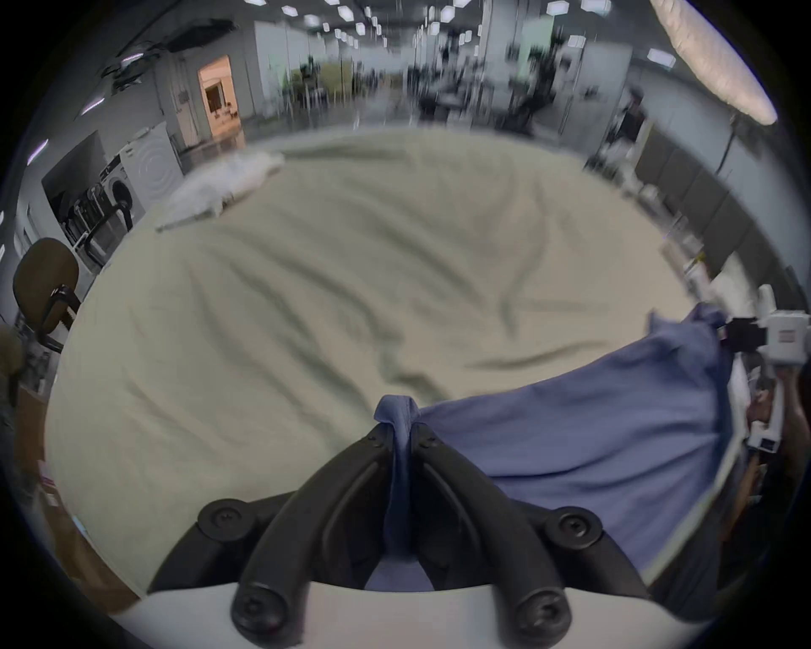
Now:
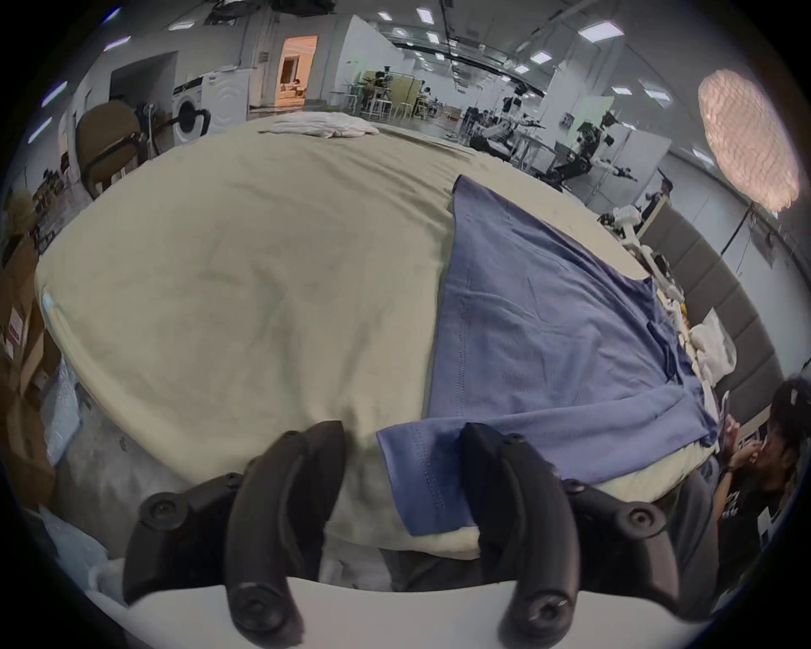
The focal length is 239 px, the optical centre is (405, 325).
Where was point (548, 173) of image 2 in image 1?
[512, 112]
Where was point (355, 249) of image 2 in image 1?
hidden
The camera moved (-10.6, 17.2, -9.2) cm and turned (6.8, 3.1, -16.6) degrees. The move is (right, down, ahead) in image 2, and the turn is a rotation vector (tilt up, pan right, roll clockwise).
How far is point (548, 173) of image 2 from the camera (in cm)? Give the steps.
Match in image 1: (512, 112)
Lens distortion: too large to triangulate
Estimated depth ≈ 205.5 cm
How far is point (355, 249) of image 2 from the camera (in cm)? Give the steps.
Match in image 1: hidden, so can't triangulate
Estimated depth ≈ 18.9 cm
